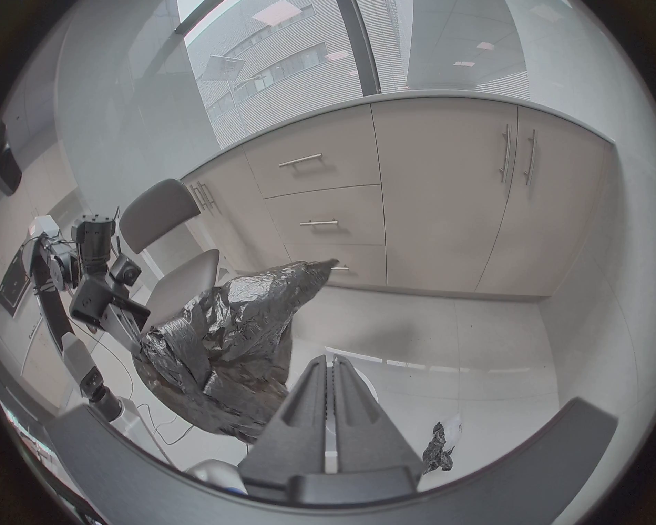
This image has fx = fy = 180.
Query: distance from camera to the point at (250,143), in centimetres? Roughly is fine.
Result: Estimated at 50 cm.
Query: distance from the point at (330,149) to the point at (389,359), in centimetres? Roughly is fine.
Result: Roughly 75 cm.
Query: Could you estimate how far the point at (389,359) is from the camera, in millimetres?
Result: It's 616 mm away.
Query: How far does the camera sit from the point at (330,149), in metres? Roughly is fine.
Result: 0.45 m or so.
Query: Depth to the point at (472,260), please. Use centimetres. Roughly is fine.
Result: It's about 52 cm away.
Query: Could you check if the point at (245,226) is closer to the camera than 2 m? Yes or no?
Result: yes
